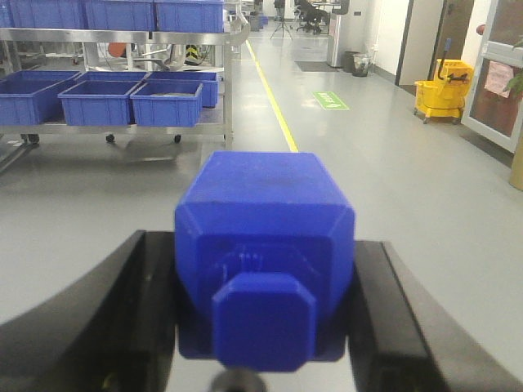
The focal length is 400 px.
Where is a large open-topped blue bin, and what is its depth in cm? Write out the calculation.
Position in the image: (264, 220)
Opposite edges: (176, 260), (352, 262)
Size in pixels = √((352 - 176)² + (262 - 260)²) = 176 px
Real size ≈ 4.0 cm
Depth = focal length · real size / size in pixels = 400 · 4.0 / 176 = 9.1 cm
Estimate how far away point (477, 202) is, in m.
2.365
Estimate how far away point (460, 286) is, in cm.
170.3
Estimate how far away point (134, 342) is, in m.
0.077
